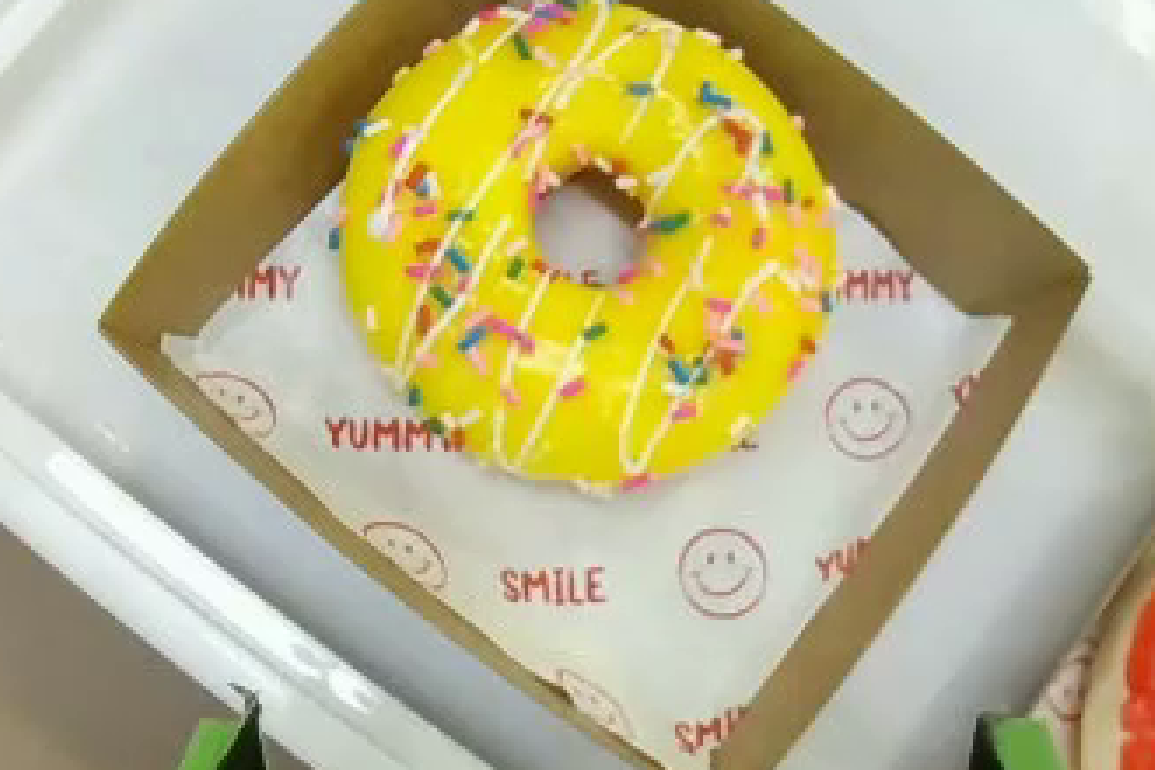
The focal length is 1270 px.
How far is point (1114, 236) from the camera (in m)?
0.27
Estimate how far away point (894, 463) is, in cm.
24.6
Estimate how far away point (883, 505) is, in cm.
24.4
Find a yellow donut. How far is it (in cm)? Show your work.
Pixel: (628, 383)
Endpoints: (421, 61), (751, 424)
Size in pixels = √((751 − 421)² + (424 − 61)²) = 491 px
True size ≈ 8.9 cm
Distance = focal length × true size ÷ size in pixels = 1270 × 8.9 ÷ 491 = 23.0 cm
